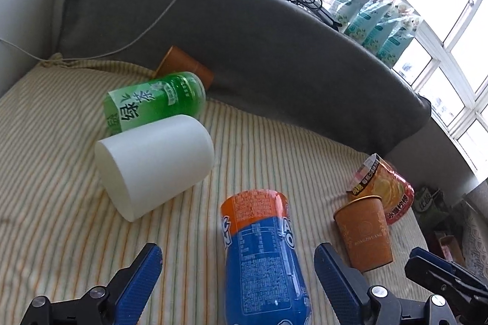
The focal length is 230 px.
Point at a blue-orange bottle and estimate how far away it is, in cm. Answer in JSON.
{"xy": [264, 274], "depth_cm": 14.5}
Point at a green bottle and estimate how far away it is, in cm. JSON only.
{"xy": [153, 101], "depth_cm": 21.9}
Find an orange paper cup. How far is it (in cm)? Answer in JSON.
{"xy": [364, 233], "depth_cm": 23.2}
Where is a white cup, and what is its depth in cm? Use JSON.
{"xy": [153, 163], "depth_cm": 16.3}
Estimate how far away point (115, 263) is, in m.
0.161
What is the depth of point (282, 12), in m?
0.282
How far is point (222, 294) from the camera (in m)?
0.182
